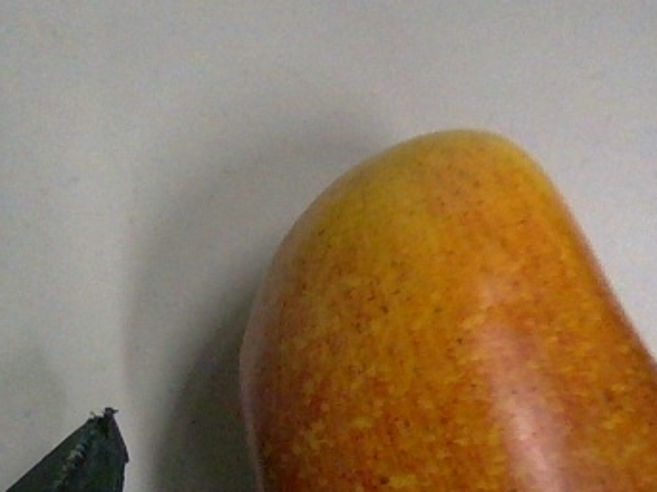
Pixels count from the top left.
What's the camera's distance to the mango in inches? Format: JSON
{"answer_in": 3.1}

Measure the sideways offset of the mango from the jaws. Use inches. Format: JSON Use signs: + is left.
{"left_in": -0.2}

